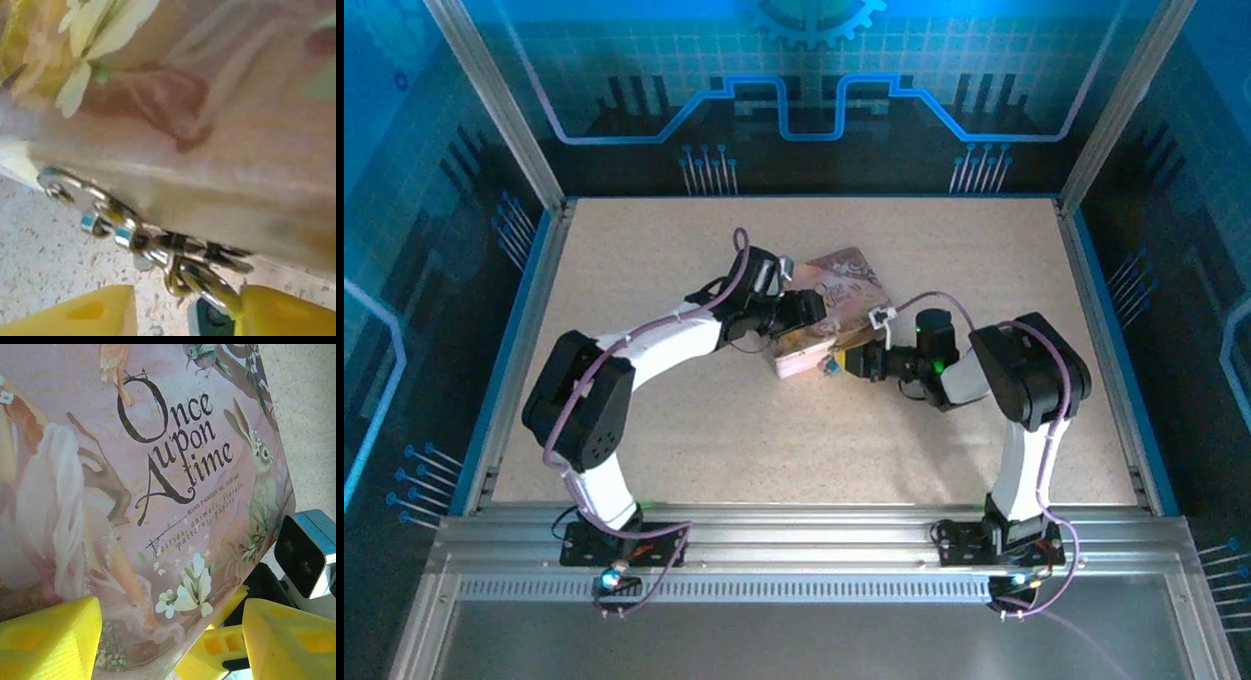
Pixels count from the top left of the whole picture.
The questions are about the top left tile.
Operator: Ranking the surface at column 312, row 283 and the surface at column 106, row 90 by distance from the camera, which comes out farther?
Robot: The surface at column 312, row 283.
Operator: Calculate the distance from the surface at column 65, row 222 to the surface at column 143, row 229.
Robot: 17.0 centimeters.
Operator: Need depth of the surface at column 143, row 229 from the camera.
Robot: 7.8 centimeters.
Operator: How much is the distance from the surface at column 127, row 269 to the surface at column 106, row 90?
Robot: 13.4 centimeters.
